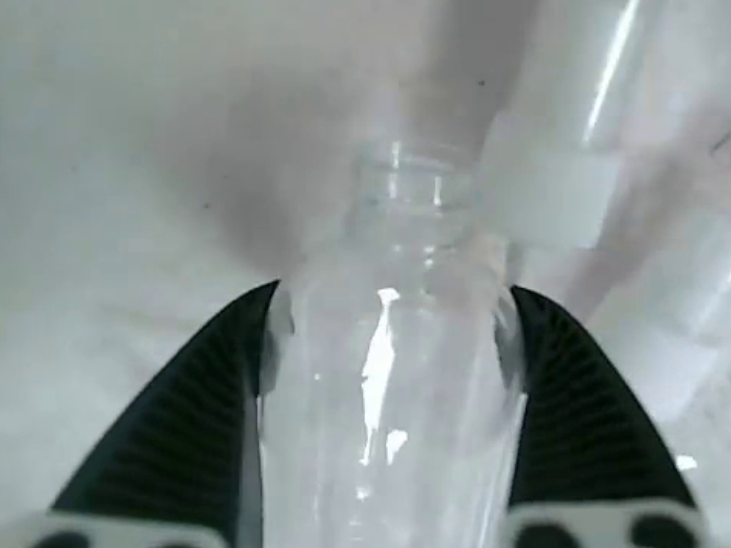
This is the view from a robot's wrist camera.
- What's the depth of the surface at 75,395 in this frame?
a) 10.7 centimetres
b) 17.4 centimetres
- b
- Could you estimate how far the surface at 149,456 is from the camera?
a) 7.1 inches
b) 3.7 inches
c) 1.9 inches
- b
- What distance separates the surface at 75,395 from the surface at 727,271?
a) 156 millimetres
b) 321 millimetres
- a
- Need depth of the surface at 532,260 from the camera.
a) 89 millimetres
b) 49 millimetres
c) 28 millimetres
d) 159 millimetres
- d
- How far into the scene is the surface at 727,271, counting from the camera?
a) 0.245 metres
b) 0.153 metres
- b
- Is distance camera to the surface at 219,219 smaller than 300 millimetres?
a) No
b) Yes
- b
